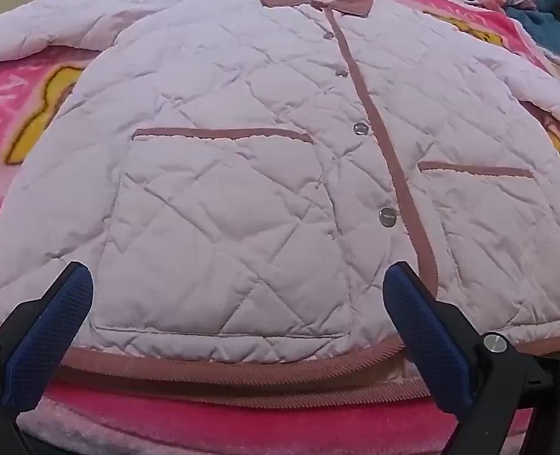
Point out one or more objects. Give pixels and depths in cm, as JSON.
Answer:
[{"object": "pink quilted jacket", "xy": [266, 160], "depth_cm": 25.4}]

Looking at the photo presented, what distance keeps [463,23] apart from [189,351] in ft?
2.670

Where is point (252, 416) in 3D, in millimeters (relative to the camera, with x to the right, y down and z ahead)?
(-12, 111, 187)

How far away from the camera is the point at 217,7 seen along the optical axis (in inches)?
17.17

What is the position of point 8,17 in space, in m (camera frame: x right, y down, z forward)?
(-0.390, -0.292, 0.337)

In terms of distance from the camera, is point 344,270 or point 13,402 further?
point 344,270

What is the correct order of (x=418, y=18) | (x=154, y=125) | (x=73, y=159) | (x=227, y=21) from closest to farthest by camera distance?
(x=73, y=159)
(x=154, y=125)
(x=227, y=21)
(x=418, y=18)

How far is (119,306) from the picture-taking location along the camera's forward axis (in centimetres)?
18.3

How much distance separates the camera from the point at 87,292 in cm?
10.4

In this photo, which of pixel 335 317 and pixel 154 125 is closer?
pixel 335 317

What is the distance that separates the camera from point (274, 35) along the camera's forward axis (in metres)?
0.409

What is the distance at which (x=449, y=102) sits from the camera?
0.367 m

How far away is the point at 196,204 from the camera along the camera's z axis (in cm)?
22.3

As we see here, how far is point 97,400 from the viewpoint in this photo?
0.568 ft

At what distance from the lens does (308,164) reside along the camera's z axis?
260mm

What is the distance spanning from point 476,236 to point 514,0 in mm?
1042

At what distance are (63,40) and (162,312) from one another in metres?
0.373

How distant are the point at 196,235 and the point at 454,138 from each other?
0.274 m
